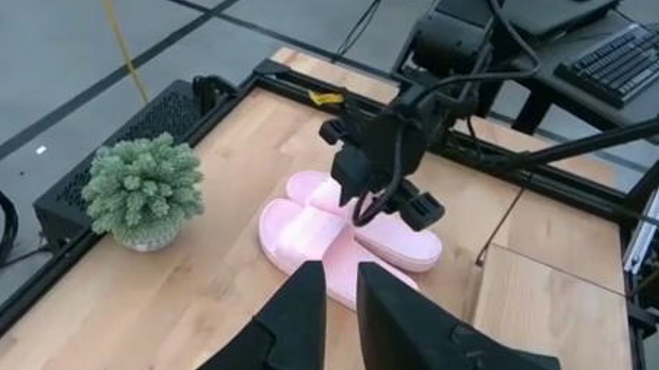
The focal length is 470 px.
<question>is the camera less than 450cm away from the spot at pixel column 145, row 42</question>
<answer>yes</answer>
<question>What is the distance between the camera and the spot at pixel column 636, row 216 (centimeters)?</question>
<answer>83.9cm</answer>
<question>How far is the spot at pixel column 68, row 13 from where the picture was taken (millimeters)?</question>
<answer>2681mm</answer>
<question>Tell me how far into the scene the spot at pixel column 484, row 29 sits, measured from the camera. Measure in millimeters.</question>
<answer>463mm</answer>
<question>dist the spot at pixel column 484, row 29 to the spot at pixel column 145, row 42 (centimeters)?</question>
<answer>254.1cm</answer>
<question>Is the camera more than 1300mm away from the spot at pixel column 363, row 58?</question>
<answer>yes</answer>
